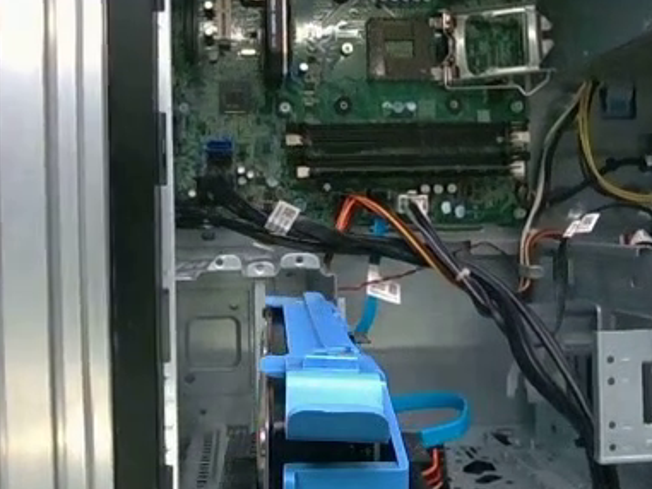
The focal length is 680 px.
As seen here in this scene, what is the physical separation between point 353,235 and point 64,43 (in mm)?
241

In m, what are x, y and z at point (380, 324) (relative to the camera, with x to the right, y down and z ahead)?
(0.037, 0.054, 0.475)

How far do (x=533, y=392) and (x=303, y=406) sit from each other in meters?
0.339

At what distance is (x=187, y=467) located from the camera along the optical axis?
38.0 cm

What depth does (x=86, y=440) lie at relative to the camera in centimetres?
45.2

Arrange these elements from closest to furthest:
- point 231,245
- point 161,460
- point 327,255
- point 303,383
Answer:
point 303,383 → point 161,460 → point 327,255 → point 231,245

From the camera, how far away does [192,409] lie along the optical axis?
0.455 meters

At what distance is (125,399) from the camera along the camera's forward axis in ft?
0.929

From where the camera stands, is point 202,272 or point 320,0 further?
point 320,0

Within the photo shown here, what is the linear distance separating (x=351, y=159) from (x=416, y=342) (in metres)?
0.136

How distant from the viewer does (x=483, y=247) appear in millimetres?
470

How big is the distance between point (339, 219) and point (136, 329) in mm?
164

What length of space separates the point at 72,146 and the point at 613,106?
14.74 inches

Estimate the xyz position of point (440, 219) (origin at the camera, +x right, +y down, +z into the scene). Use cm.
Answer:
(7.5, -1.7, 45.8)

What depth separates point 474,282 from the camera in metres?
0.405

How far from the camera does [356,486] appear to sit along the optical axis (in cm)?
11.8

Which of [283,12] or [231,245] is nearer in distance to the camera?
[283,12]

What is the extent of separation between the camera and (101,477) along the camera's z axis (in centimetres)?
45.4

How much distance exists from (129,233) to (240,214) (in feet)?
0.359

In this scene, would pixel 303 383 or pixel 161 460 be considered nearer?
pixel 303 383

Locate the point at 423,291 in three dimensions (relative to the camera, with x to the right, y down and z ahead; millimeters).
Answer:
(67, 32, 479)

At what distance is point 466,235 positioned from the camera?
0.471 metres

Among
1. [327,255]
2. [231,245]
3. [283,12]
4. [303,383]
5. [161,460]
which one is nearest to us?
[303,383]
